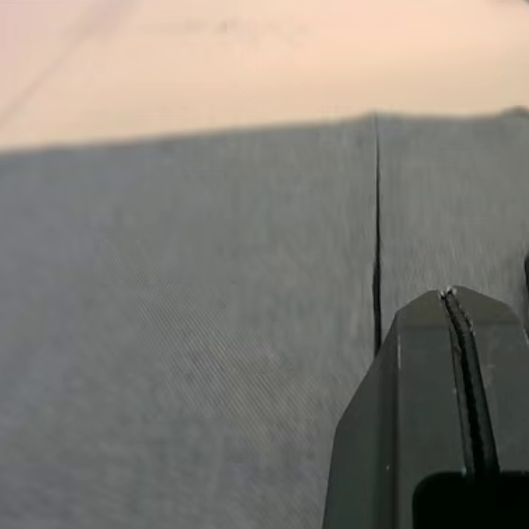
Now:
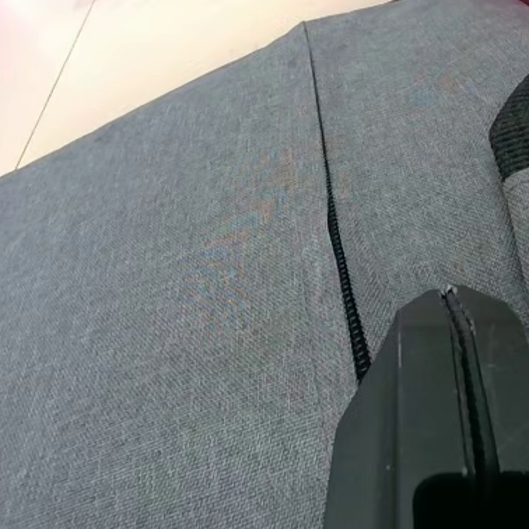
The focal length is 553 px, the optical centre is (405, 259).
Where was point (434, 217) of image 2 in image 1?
hidden
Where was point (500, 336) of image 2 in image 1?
on the gripper
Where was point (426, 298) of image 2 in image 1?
on the gripper
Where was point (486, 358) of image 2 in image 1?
on the gripper
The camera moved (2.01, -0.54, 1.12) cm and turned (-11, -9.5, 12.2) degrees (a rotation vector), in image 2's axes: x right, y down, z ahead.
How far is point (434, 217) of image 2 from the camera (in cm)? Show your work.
Same point in image 1: hidden, so can't triangulate
Estimated depth ≈ 11.3 cm
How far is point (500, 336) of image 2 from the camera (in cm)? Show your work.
Same point in image 1: it moves with the camera, so can't triangulate
Estimated depth ≈ 7.0 cm
